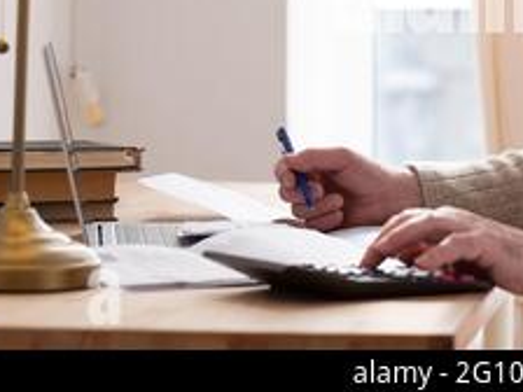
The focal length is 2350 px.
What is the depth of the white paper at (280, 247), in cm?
280.0
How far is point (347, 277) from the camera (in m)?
2.62
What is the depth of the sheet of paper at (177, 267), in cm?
278.8
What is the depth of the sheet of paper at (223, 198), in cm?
338.2
